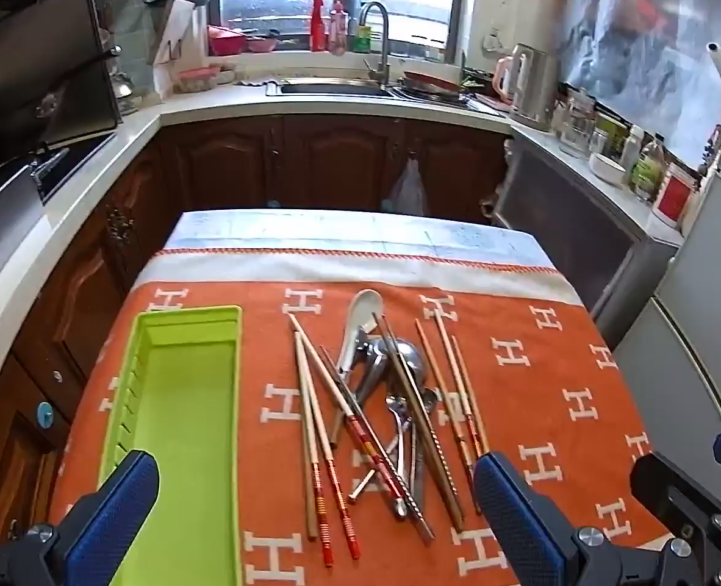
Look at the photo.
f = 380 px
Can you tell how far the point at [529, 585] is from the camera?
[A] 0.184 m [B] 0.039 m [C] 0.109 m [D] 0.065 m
D
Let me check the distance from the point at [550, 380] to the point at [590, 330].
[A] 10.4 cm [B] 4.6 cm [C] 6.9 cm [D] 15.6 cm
D
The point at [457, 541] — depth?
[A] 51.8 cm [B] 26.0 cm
B
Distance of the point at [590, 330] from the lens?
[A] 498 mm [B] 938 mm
A
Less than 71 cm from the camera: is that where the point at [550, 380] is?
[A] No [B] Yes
B
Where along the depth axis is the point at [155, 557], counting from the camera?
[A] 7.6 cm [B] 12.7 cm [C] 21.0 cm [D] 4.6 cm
C
